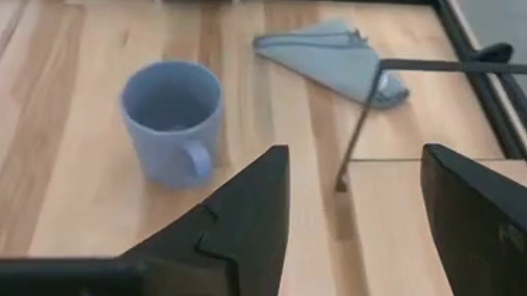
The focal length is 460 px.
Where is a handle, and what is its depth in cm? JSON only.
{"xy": [200, 156], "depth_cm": 39.1}
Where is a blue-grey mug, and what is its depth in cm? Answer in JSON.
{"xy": [172, 100], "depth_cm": 45.2}
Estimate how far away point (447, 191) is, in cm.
9.1
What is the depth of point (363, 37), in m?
0.648
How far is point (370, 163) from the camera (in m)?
0.449
